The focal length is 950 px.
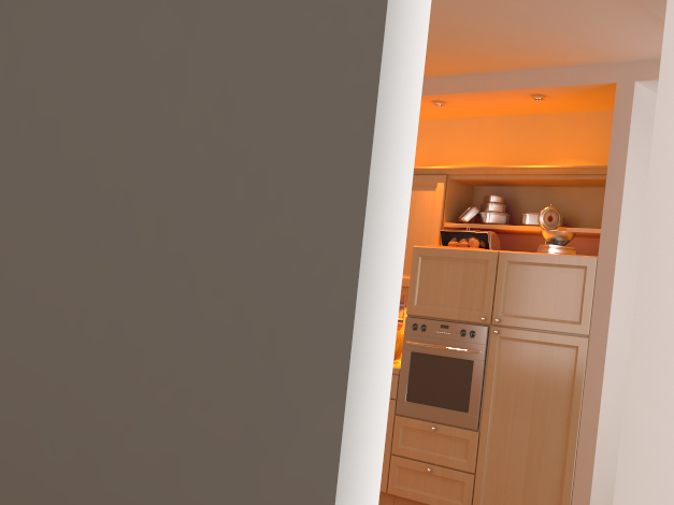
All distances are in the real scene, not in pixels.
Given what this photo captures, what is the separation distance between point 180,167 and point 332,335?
45 centimetres

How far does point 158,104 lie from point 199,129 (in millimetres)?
125

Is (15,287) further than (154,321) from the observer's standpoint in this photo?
Yes

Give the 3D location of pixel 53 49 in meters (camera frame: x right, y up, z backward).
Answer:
(-0.56, 0.40, -1.90)

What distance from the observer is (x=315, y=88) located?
1.43 metres

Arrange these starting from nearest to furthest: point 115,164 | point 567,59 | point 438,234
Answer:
point 115,164
point 567,59
point 438,234

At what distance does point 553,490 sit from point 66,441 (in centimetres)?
370

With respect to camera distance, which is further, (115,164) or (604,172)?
(604,172)

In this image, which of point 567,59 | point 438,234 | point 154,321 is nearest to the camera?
point 154,321

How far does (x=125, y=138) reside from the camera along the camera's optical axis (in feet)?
5.65

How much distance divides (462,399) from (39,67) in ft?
12.7

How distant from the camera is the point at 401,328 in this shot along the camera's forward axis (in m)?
6.44

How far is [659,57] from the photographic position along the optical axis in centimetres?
477

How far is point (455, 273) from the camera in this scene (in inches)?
216

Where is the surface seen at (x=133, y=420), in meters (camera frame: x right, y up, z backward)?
(-0.35, -0.29, -1.63)

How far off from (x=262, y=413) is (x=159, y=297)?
313 millimetres

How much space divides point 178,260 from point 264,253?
0.66ft

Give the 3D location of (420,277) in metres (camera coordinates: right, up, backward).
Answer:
(0.50, -0.15, -5.65)

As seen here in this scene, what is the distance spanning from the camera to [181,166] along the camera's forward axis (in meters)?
1.61

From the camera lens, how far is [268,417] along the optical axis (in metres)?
1.42

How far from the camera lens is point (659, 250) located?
7.84 feet

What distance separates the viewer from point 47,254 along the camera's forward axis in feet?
6.08
